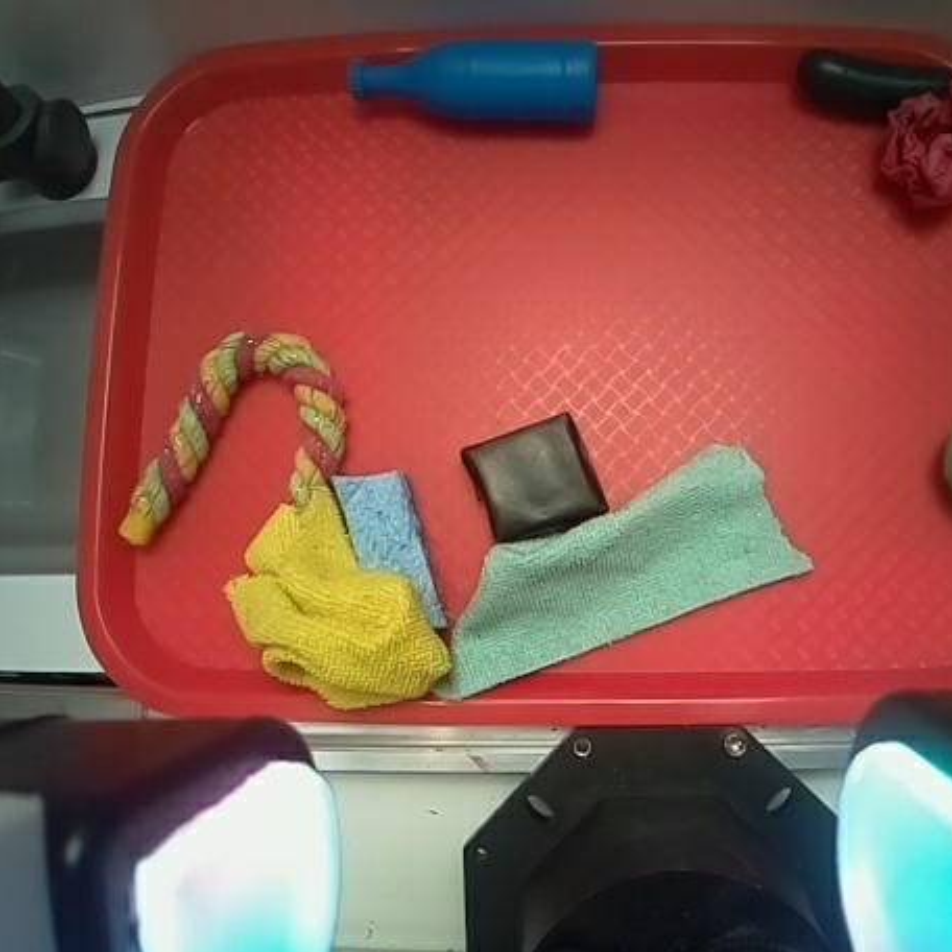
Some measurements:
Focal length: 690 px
Estimate how far the blue bottle near x=477, y=80 lies from the yellow cloth near x=337, y=610 in the physical scene. Give it in centimeters. Leave out the unit.
23.9

Is the dark square block's width under 2.9 cm? Write 1 for yes and 0 for no.
0

Could you work out the distance between the dark square block near x=531, y=472 and the blue sponge near x=393, y=535, in centimeters? Leave out the unit.
6.2

Range to the mint cloth near x=629, y=570, in centimeters? Leave out the unit.
29.1

